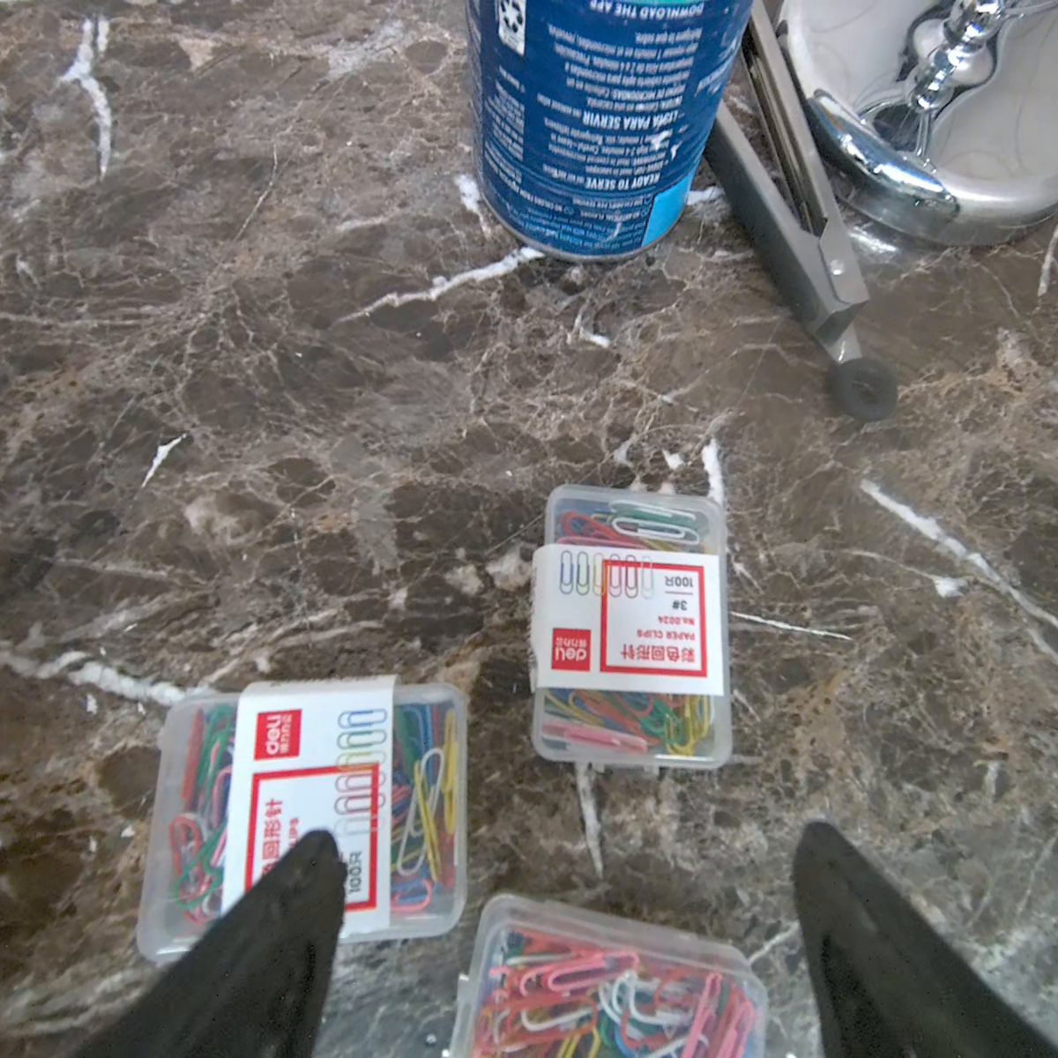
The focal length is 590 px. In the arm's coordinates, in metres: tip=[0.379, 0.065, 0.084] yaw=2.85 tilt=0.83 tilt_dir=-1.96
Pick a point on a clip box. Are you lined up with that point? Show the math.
Clip box: pixel (607, 980)
Spot straight below the gripper: (545, 821)
Gap right in the picture ≈ 0.014 m
Gap up in the picture ≈ -0.029 m
Picture right, in the arm's axes = (cos(yaw), sin(yaw)) = (cos(2.85), sin(2.85)) = (-0.958, 0.287)
Picture up, in the arm's axes = (-sin(yaw), cos(yaw)) = (-0.287, -0.958)
Move = gap right * picture right + gap up * picture up = 0.014 * (-0.958, 0.287) + (-0.029) * (-0.287, -0.958) = (-0.005, 0.032) m
Target = tip + move = (0.379, 0.065) + (-0.005, 0.032) = (0.374, 0.097) m
Distance to move = sqrt((-0.005)^2 + 0.032^2) = 0.032 m
Lined up (within 0.02 m)? 0.032 >= 0.02, so no
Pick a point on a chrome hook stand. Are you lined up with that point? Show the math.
Chrome hook stand: pixel (954, 137)
Spot straight below the gripper: (545, 821)
Gap right in the picture ≈ 0.156 m
Gap up in the picture ≈ 0.233 m
Picture right, in the arm's axes = (cos(yaw), sin(yaw)) = (cos(2.85), sin(2.85)) = (-0.958, 0.287)
Picture up, in the arm's axes = (-sin(yaw), cos(yaw)) = (-0.287, -0.958)
Move = gap right * picture right + gap up * picture up = 0.156 * (-0.958, 0.287) + 0.233 * (-0.287, -0.958) = (-0.216, -0.178) m
Target = tip + move = (0.379, 0.065) + (-0.216, -0.178) = (0.163, -0.113) m
Distance to move = sqrt((-0.216)^2 + (-0.178)^2) = 0.280 m
Lined up (within 0.02 m)? 0.280 >= 0.02, so no
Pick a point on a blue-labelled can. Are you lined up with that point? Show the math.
Blue-labelled can: pixel (596, 120)
Spot straight below the gripper: (545, 821)
Gap right in the picture ≈ 0.006 m
Gap up in the picture ≈ 0.173 m
Picture right, in the arm's axes = (cos(yaw), sin(yaw)) = (cos(2.85), sin(2.85)) = (-0.958, 0.287)
Picture up, in the arm's axes = (-sin(yaw), cos(yaw)) = (-0.287, -0.958)
Move = gap right * picture right + gap up * picture up = 0.006 * (-0.958, 0.287) + 0.173 * (-0.287, -0.958) = (-0.055, -0.164) m
Target = tip + move = (0.379, 0.065) + (-0.055, -0.164) = (0.324, -0.099) m
Distance to move = sqrt((-0.055)^2 + (-0.164)^2) = 0.173 m
Lined up (within 0.02 m)? 0.173 >= 0.02, so no
